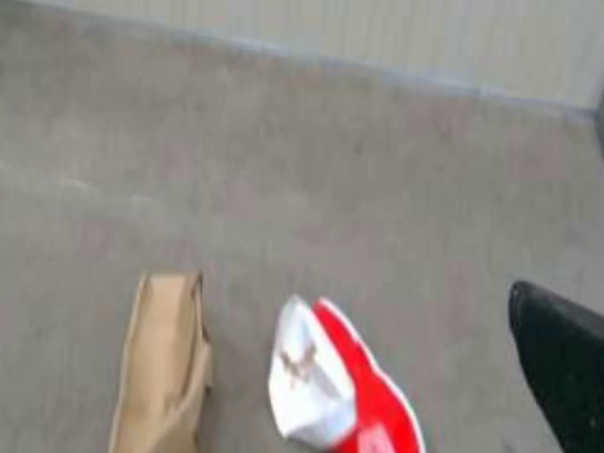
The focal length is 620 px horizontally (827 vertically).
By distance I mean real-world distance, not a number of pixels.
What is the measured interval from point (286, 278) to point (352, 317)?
8.1cm

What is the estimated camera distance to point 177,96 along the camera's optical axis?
0.954 metres

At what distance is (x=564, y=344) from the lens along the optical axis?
107 millimetres

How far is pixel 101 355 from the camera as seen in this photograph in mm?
568

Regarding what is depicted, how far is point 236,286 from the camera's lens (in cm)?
67.0

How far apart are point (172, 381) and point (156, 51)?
656mm

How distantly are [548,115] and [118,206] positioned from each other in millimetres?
702

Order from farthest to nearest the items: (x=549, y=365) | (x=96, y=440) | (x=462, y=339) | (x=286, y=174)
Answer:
(x=286, y=174), (x=462, y=339), (x=96, y=440), (x=549, y=365)

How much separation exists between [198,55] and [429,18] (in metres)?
0.369

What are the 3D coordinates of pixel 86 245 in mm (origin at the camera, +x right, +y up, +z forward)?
(-241, -15, 677)

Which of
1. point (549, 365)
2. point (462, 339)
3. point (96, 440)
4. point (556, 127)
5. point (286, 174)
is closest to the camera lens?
point (549, 365)

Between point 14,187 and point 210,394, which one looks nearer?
point 210,394

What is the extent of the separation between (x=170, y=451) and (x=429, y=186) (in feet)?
1.727

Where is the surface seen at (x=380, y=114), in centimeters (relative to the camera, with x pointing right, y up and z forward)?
(11.4, 12.4, 100.4)

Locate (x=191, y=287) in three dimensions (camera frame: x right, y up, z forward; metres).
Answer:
(-0.103, -0.043, 0.575)

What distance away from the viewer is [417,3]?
105.6cm

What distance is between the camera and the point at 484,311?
2.323ft

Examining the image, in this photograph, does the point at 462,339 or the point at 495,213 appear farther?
the point at 495,213

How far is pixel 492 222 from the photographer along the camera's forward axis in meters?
0.837

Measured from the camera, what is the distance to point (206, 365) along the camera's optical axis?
0.506 m

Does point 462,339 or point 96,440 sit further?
point 462,339

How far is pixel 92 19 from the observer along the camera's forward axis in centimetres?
110.5

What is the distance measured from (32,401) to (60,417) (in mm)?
31
